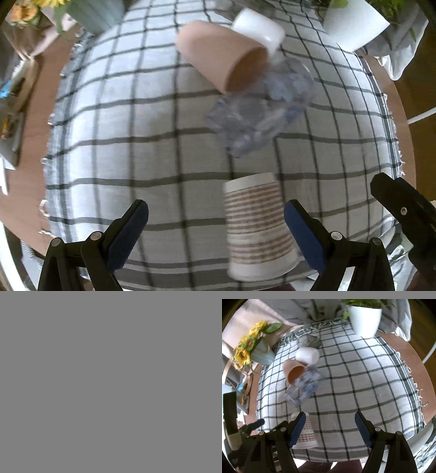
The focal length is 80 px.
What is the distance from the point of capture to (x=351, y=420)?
204 mm

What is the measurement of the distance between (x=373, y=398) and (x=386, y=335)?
35.2 centimetres

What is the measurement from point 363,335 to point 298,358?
0.947 ft

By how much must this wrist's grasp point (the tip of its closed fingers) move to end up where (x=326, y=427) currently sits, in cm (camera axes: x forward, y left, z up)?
(8.4, 1.2, -6.5)

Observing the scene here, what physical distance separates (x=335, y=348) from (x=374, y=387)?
8.11 inches

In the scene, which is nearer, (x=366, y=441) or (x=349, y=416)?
(x=366, y=441)

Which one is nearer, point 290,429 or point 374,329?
point 290,429

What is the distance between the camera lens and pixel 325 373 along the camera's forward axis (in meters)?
0.269

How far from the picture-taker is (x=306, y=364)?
0.259 meters

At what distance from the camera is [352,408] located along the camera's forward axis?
0.214 meters

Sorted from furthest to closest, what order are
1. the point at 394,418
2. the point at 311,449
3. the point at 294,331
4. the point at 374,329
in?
the point at 294,331 → the point at 374,329 → the point at 311,449 → the point at 394,418

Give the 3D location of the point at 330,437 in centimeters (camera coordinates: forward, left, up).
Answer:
(20.1, -0.2, -12.7)

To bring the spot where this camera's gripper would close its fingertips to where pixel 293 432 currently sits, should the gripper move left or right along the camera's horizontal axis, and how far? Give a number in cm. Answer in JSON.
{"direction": "left", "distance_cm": 3.9}

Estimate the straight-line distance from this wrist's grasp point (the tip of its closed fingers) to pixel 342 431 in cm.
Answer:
10.6

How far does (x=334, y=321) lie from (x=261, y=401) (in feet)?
1.907

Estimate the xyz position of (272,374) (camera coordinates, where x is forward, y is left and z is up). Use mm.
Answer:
(346, 297, 85)

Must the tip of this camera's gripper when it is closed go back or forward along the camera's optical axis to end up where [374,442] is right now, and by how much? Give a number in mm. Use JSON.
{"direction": "back", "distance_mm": 73}

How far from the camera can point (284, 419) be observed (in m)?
0.251

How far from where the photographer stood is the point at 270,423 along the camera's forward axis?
10.25 inches

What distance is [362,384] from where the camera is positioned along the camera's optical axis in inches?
8.99

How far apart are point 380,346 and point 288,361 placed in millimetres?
363

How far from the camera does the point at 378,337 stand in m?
0.267

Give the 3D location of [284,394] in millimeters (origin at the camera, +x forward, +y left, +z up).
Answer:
(284, 178, -15)

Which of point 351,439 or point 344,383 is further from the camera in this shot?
point 344,383

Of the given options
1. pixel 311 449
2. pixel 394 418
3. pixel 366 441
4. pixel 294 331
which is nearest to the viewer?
pixel 366 441

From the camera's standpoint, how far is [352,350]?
0.908 ft

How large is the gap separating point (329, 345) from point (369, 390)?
0.782 feet
